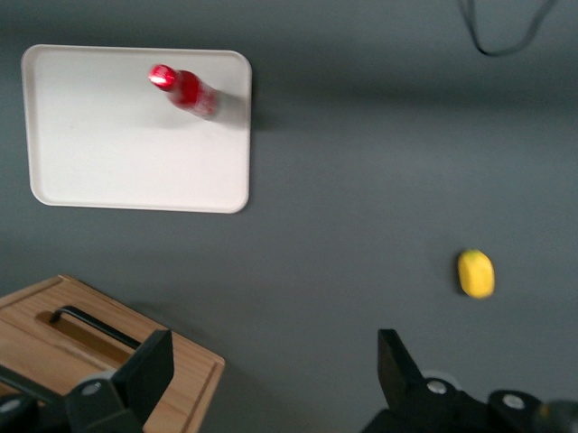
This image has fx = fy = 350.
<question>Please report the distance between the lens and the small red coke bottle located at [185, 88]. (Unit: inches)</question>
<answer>approx. 17.2 inches</answer>
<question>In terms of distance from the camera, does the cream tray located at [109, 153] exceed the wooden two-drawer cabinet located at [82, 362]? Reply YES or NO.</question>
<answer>YES</answer>
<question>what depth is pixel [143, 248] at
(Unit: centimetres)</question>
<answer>approx. 61.7 centimetres</answer>
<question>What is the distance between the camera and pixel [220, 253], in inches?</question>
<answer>approx. 24.3 inches</answer>
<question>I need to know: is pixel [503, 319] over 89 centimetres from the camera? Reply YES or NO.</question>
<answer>NO</answer>
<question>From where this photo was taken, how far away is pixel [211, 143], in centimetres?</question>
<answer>approx. 58.8 centimetres</answer>
